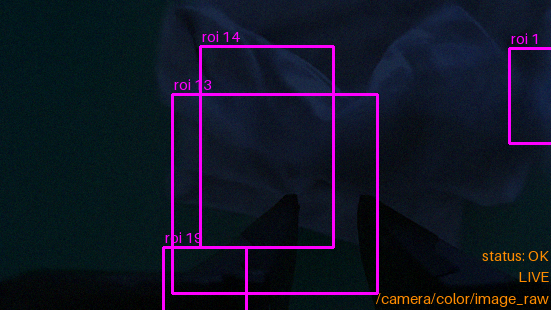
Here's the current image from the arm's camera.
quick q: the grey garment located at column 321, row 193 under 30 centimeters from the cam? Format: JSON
{"answer": true}

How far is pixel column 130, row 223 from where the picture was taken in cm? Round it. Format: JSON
{"answer_cm": 18}

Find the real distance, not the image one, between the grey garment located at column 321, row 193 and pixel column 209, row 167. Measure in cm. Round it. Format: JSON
{"answer_cm": 6}

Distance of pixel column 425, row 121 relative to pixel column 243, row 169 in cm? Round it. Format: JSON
{"answer_cm": 8}

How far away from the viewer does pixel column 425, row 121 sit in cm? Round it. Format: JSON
{"answer_cm": 12}

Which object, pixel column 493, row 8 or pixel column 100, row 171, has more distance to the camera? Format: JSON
{"answer": "pixel column 100, row 171"}

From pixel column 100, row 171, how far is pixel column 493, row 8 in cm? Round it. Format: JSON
{"answer_cm": 21}

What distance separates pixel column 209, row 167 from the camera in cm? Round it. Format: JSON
{"answer_cm": 16}

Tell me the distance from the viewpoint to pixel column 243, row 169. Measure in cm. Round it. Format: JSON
{"answer_cm": 15}

